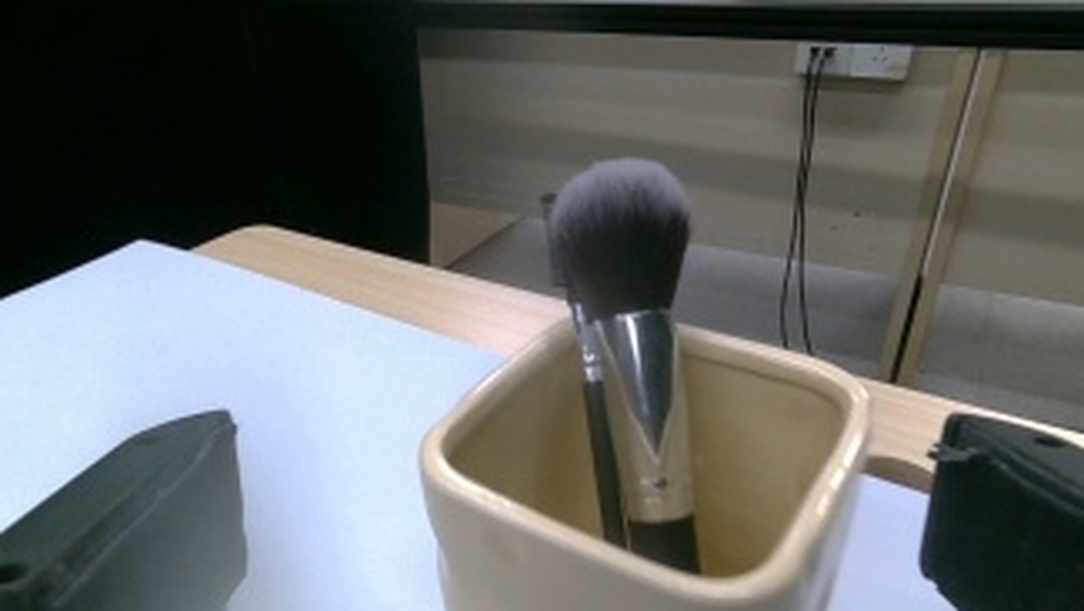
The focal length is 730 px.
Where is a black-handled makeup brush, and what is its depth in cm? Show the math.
Pixel: (622, 205)
Edge pixels: (618, 161), (629, 535)
Size in the image = sqrt((629 - 618)^2 + (535 - 161)^2) = 374 px
Actual size ≈ 9.0 cm
Distance from the camera = focal length * actual size / size in the image = 730 * 9.0 / 374 = 17.6 cm
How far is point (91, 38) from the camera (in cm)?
114.3
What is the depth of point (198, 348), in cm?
41.4
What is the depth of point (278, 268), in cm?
55.2
